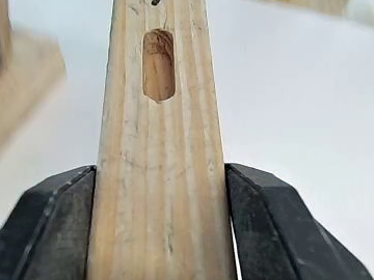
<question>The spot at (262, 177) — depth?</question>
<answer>About 8.6 centimeters</answer>
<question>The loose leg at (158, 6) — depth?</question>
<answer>About 13.8 centimeters</answer>
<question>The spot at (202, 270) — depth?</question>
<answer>About 8.1 centimeters</answer>
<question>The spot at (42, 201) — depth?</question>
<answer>About 6.6 centimeters</answer>
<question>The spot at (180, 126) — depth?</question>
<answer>About 10.8 centimeters</answer>
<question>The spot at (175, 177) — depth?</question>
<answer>About 9.6 centimeters</answer>
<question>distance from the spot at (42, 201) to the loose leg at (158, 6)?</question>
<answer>About 10.2 centimeters</answer>
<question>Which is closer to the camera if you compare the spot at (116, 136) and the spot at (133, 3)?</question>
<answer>The spot at (116, 136)</answer>
